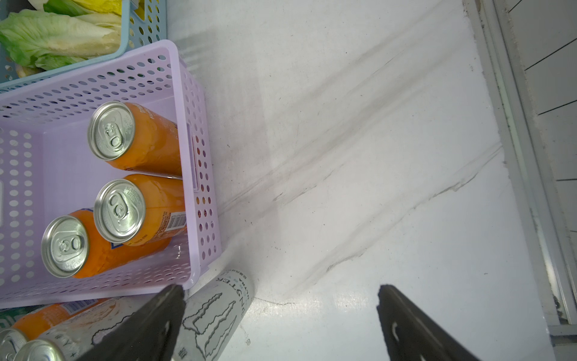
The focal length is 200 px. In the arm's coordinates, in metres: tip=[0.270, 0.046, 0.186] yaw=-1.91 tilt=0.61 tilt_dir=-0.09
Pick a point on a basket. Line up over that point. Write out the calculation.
Basket: at (203, 200)
Spot straight below the gripper: (304, 239)
Error right in the picture ~ -0.117 m
Error up in the picture ~ 0.044 m
Picture right, in the arm's axes = (cos(yaw), sin(yaw)) = (cos(-1.91), sin(-1.91)) = (-0.333, -0.943)
Picture up, in the arm's axes = (-sin(yaw), cos(yaw)) = (0.943, -0.333)
Move = error right * picture right + error up * picture up = -0.117 * (-0.333, -0.943) + 0.044 * (0.943, -0.333) = (0.080, 0.096) m
Target = tip + move = (0.270, 0.046) + (0.080, 0.096) = (0.350, 0.142) m
Distance to move = sqrt(0.080**2 + 0.096**2) = 0.125 m
Lined up before moving (within 0.02 m)? 0.125 >= 0.02, so no
